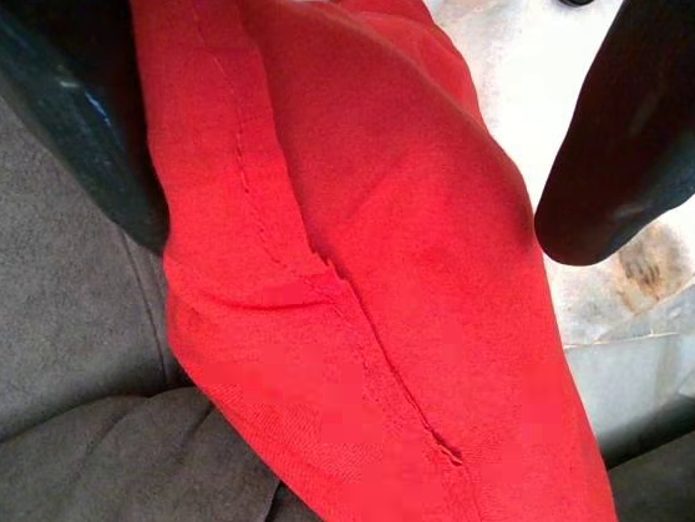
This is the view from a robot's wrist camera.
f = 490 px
What is the distance between the point at (668, 303) and the pillow seen at (364, 315), measured point to point?
A: 600 mm B: 893 mm
B

Is the point at (356, 97) set back farther from the camera than the point at (668, 303)?
A: Yes B: No
B

Let me know the depth of the pillow seen at (364, 315).
A: 80 mm B: 55 mm C: 115 mm
A

